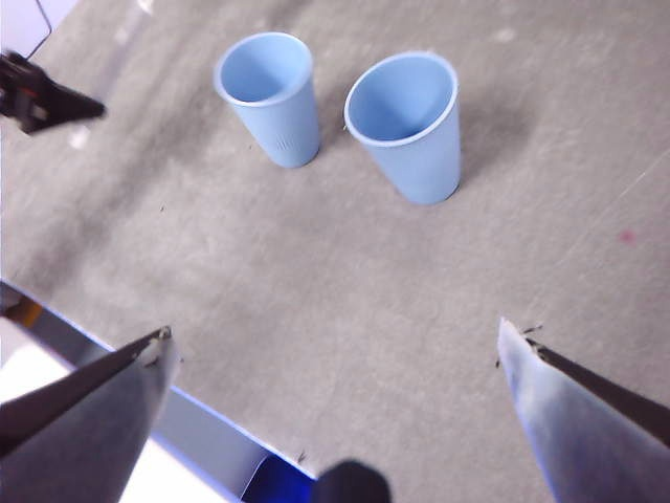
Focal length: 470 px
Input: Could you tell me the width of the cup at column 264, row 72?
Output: around 74 millimetres
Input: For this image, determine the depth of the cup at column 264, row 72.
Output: around 442 millimetres
